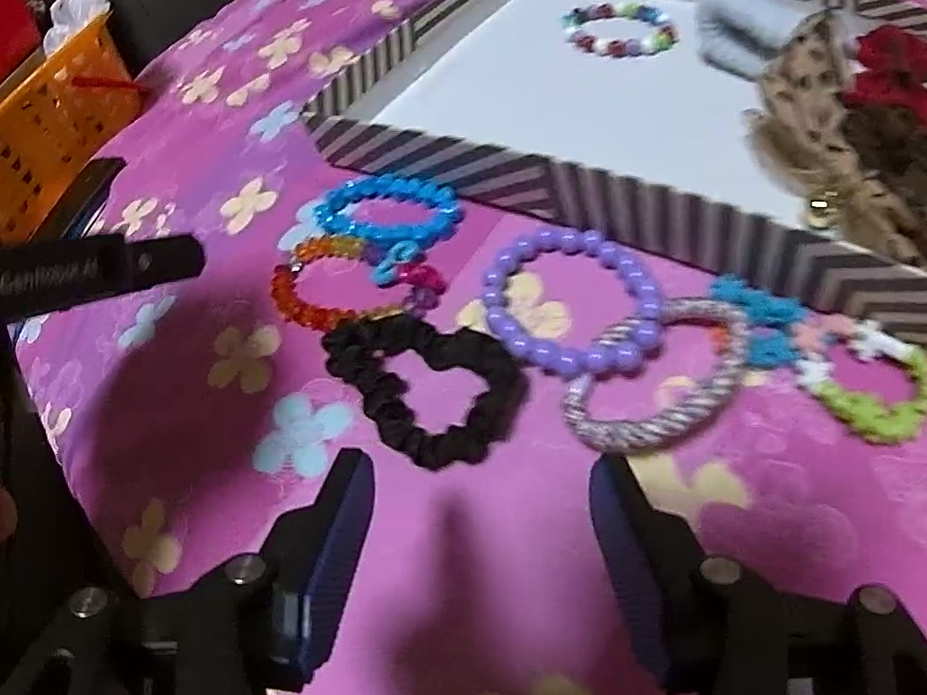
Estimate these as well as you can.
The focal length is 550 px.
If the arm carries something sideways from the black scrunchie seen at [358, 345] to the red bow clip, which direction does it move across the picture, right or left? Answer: right
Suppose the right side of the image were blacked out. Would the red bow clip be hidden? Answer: yes
